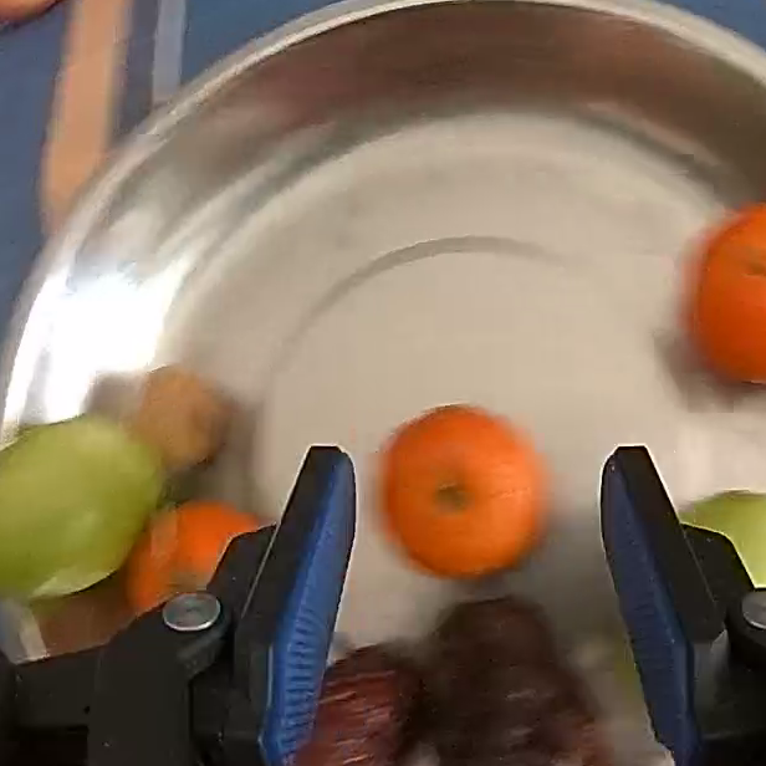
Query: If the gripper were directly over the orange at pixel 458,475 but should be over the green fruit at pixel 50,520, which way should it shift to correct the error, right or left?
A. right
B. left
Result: B
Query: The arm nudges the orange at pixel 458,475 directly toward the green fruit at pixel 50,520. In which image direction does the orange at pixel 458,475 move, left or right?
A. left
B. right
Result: A
